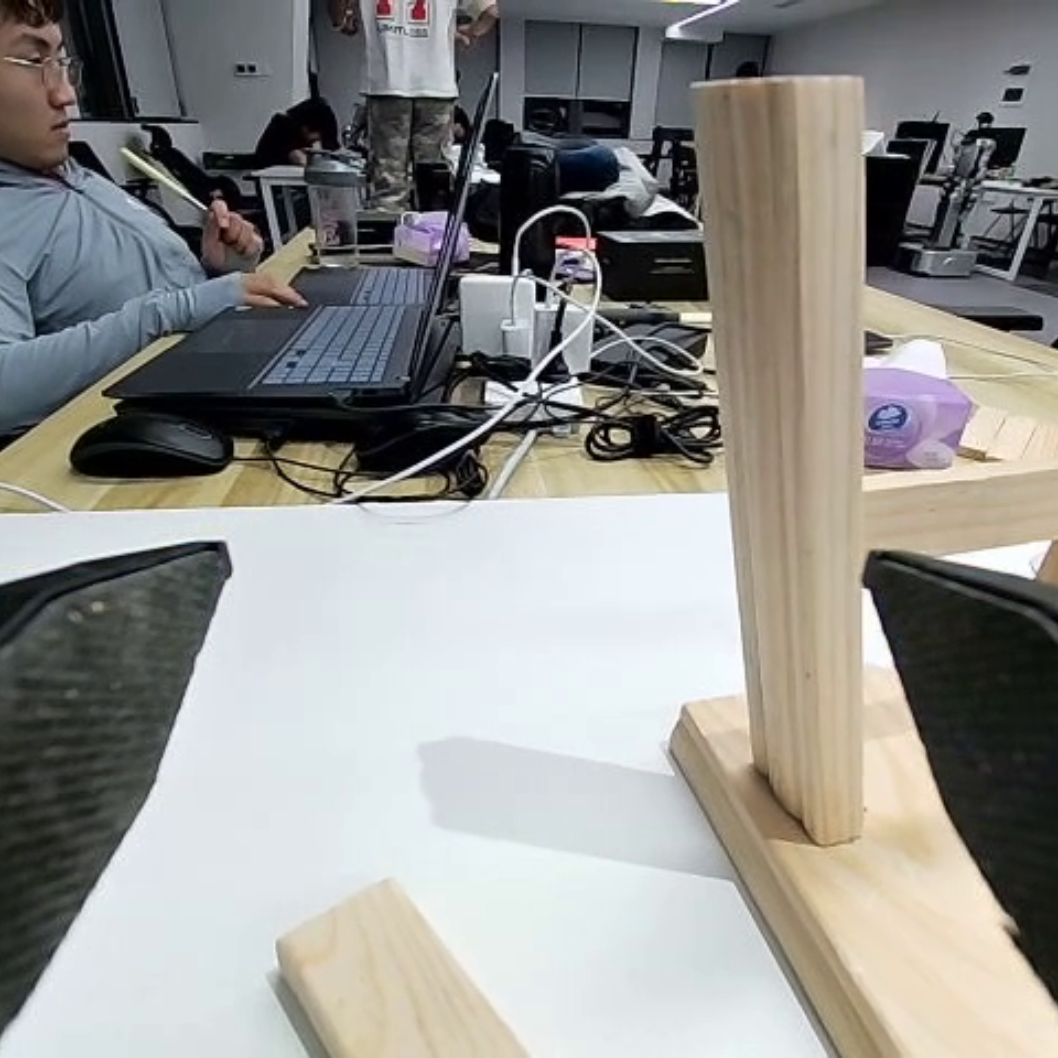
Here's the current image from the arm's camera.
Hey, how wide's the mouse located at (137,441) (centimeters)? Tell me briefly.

The mouse located at (137,441) has a width of 5.0 cm.

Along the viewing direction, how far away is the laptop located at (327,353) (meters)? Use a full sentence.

In this image, the depth of the laptop located at (327,353) is roughly 0.695 m.

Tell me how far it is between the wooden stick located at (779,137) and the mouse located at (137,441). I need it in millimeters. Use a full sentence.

The Euclidean distance from the wooden stick located at (779,137) to the mouse located at (137,441) measures 514 mm.

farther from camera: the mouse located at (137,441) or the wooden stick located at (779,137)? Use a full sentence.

Measured from the camera, the farther of the mouse located at (137,441) and the wooden stick located at (779,137) is the mouse.

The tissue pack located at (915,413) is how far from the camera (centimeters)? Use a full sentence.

The estimated depth of the tissue pack located at (915,413) from the camera is 52.8 cm.

